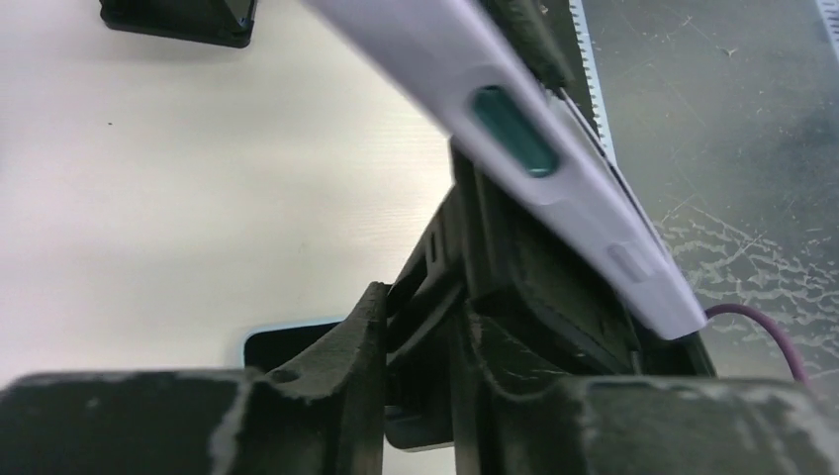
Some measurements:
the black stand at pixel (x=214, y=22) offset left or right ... 174 mm to the left
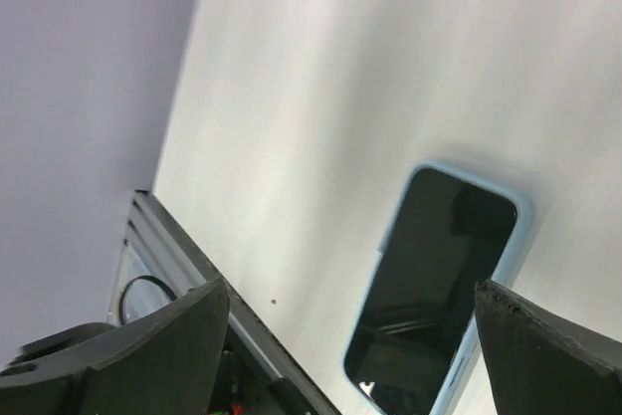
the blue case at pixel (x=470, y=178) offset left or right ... 62 mm to the right
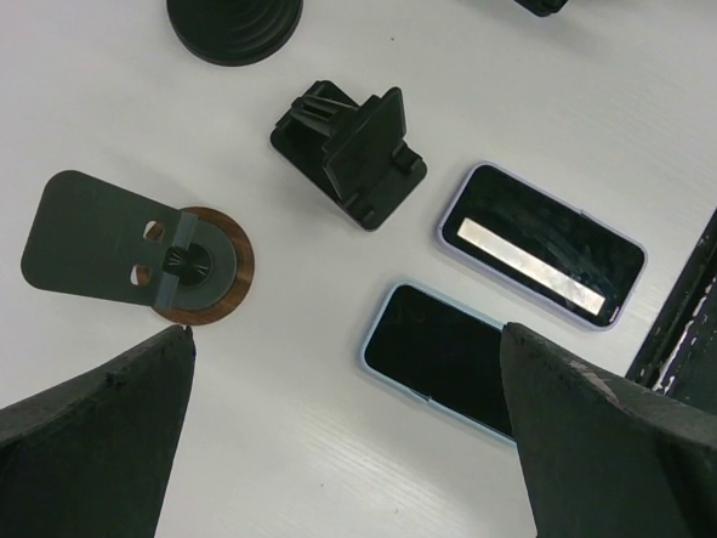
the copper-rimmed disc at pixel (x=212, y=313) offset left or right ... 105 mm to the left
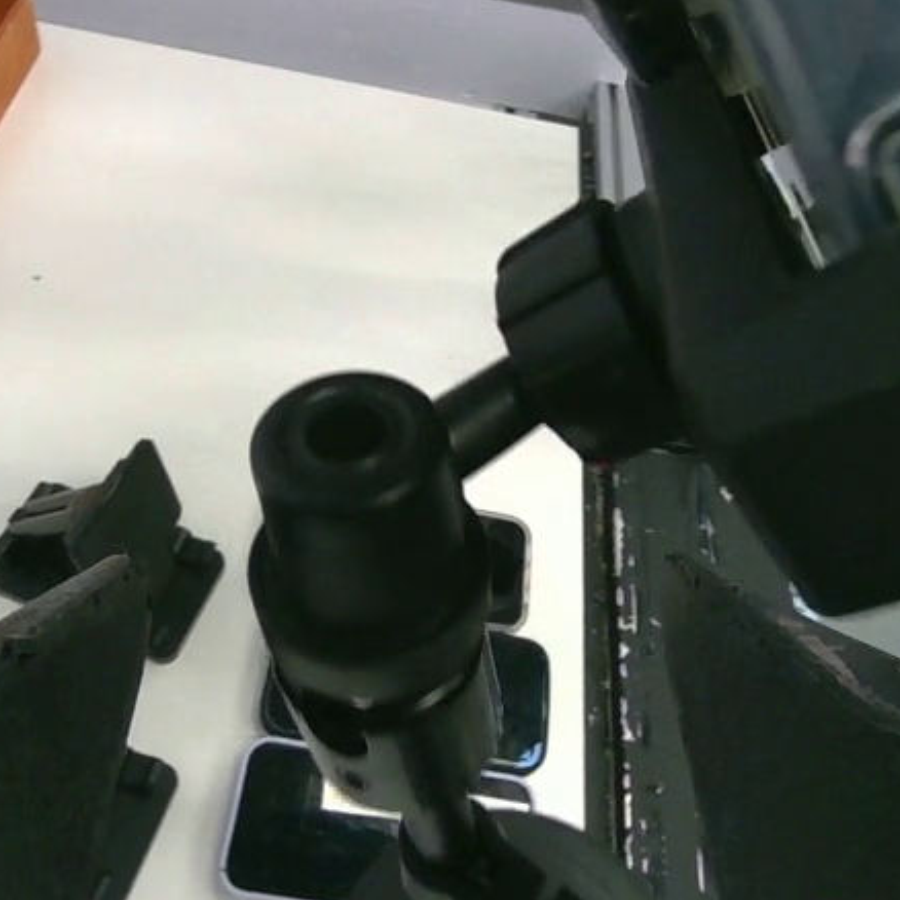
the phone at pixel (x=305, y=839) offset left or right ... 49 mm to the left
